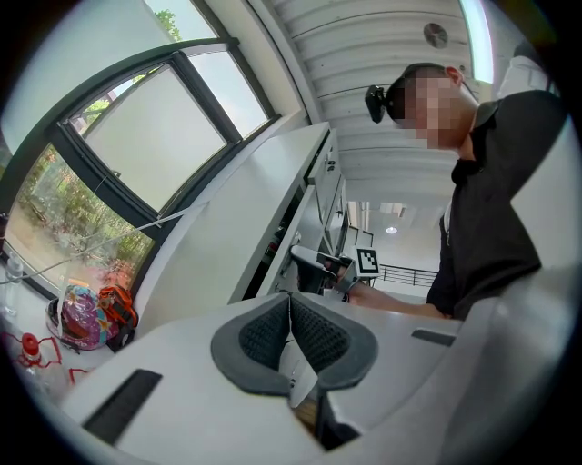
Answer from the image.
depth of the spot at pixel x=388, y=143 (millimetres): 1300
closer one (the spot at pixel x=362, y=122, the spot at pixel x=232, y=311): spot at pixel x=232, y=311
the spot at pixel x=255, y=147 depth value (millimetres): 796
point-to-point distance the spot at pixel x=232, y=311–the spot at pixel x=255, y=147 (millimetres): 947
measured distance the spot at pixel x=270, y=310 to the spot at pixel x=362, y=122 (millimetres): 1948
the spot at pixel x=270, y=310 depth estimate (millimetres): 83
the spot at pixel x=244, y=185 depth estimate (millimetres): 488
